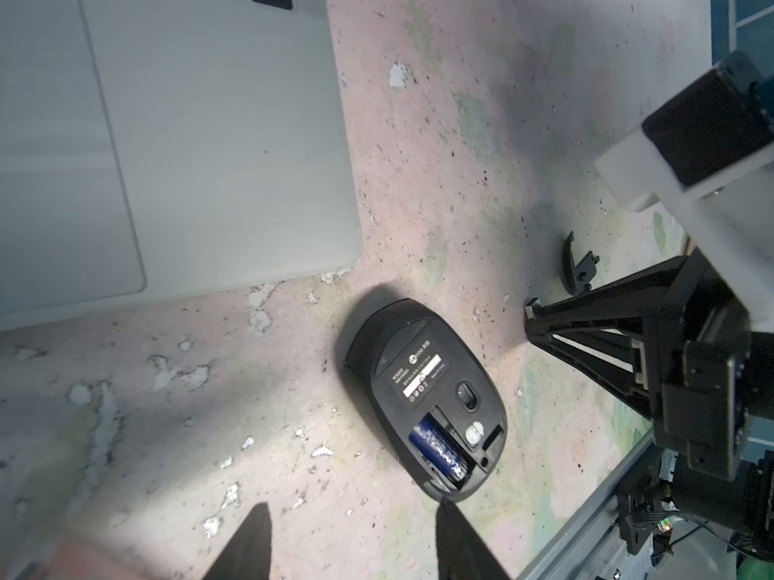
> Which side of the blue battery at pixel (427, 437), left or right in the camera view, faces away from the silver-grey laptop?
right
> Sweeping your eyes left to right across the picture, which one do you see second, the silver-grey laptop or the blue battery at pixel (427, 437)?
the blue battery
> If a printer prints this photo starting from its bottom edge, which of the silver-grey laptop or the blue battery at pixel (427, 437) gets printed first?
the blue battery
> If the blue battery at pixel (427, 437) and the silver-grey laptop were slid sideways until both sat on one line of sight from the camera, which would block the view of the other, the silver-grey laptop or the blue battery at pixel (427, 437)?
the silver-grey laptop
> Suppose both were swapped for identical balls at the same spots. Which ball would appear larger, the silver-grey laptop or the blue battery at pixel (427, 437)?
the silver-grey laptop
